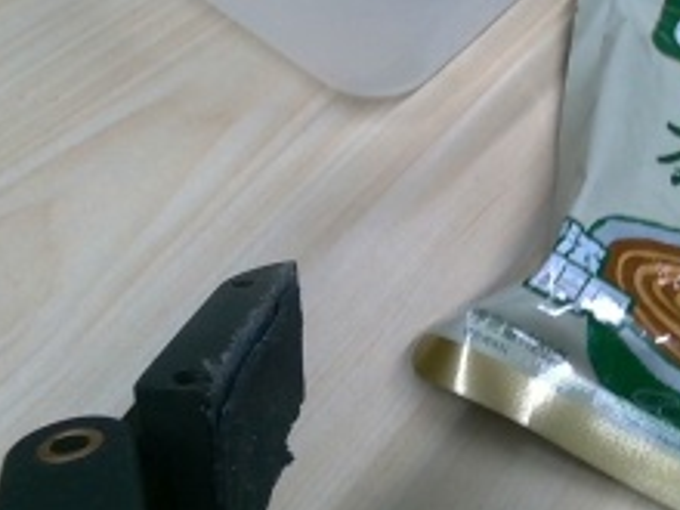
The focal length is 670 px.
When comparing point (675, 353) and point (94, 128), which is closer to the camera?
point (675, 353)

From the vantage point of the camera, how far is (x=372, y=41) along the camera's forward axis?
0.17 metres

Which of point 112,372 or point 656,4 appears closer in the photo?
point 112,372

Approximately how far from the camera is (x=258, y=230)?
0.18 metres

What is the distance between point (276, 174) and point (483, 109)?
65mm

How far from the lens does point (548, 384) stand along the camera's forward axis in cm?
14.5

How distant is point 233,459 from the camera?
73 millimetres

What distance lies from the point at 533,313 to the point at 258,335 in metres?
0.08

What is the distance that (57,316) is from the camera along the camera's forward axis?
0.17 m

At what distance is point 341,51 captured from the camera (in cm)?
17.8

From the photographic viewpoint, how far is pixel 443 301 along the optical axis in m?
0.17

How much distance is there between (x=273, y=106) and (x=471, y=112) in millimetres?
59

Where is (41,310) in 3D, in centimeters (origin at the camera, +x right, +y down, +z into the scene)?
(-7.1, 1.4, 17.5)

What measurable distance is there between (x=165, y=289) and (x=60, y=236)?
0.03m

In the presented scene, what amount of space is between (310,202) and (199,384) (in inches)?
4.76

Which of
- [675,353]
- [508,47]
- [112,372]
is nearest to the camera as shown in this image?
[675,353]

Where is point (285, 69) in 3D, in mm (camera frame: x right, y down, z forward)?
(-15, -56, 210)

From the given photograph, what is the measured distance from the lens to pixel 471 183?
0.620 feet

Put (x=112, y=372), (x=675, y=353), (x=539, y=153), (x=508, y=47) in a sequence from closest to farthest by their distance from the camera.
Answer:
(x=675, y=353) < (x=112, y=372) < (x=539, y=153) < (x=508, y=47)

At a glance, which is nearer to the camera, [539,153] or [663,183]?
[663,183]

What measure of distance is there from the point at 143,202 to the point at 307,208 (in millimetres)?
43

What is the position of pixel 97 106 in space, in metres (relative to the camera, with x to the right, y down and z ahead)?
(-0.068, -0.042, 0.204)

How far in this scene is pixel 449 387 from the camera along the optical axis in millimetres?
149
